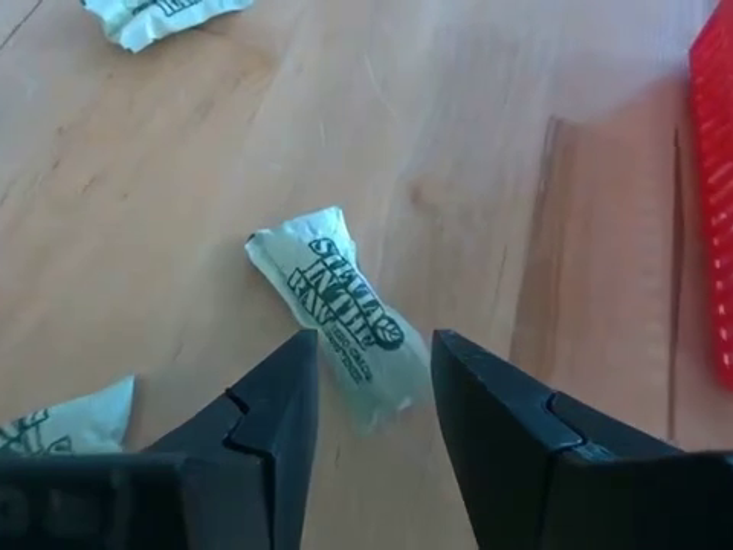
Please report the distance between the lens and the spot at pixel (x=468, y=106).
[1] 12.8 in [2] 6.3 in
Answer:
[2] 6.3 in
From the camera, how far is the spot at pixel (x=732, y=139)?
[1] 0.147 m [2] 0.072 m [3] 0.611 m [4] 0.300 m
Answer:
[1] 0.147 m
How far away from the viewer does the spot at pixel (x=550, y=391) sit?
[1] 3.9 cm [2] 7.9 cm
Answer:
[2] 7.9 cm
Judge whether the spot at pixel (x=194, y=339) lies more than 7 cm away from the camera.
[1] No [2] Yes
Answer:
[2] Yes
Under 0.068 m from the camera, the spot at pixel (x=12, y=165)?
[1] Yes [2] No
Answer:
[2] No
